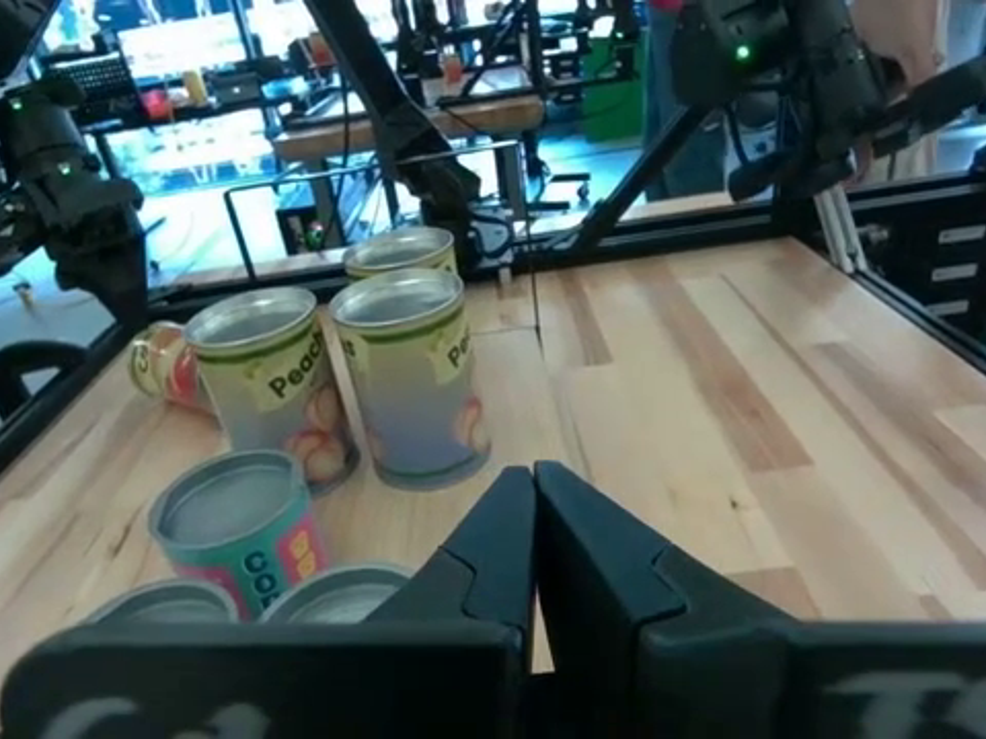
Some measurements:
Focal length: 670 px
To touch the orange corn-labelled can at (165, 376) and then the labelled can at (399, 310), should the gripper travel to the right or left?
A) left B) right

B) right

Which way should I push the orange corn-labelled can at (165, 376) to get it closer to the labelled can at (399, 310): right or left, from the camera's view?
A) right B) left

A) right

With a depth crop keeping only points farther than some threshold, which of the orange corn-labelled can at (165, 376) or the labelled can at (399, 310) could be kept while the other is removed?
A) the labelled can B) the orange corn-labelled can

B) the orange corn-labelled can

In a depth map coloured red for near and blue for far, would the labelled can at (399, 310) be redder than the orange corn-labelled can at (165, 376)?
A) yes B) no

A) yes

